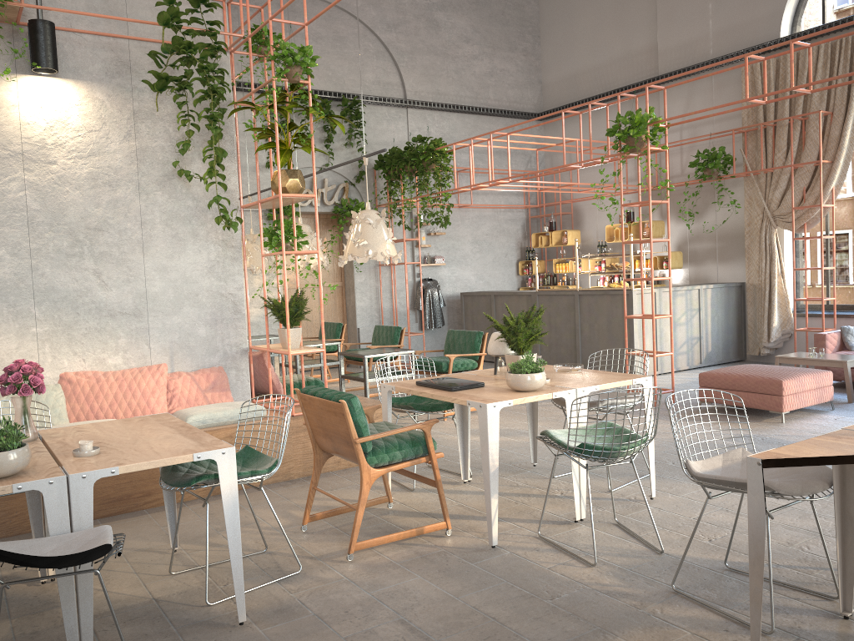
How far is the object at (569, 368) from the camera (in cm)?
531.1
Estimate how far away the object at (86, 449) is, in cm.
333.6
